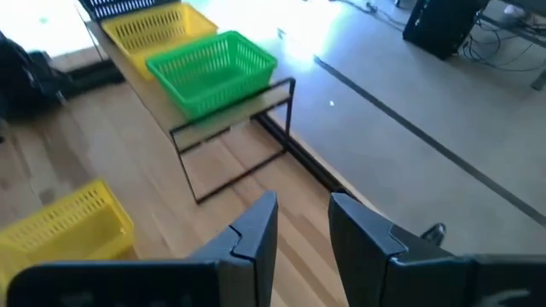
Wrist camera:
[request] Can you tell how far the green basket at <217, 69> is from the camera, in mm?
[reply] The green basket at <217, 69> sits about 464 mm away.
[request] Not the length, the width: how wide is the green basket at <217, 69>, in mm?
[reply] About 149 mm, judging by the image.
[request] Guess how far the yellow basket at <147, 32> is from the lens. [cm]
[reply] 50.8 cm.
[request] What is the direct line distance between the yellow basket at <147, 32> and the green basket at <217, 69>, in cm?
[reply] Around 16.9 cm.
